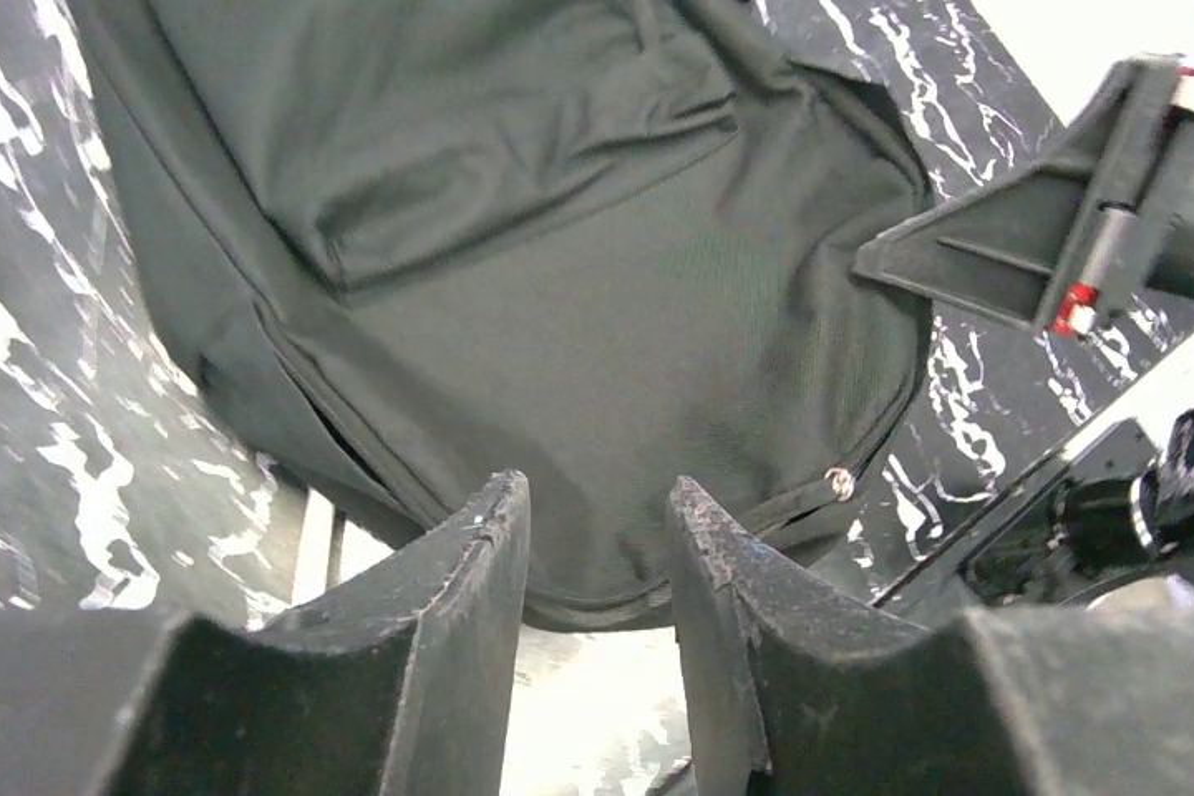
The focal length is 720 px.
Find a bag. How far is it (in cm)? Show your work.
Pixel: (503, 216)
Edge pixels: (151, 315), (929, 315)
Apparent size = 929 − 151 = 778 px
Physical size ≈ 32.8 cm
Depth = focal length × physical size ÷ apparent size = 720 × 32.8 ÷ 778 = 30.4 cm
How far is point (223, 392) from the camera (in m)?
0.290
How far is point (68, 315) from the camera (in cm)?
33.4
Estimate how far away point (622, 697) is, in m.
0.356
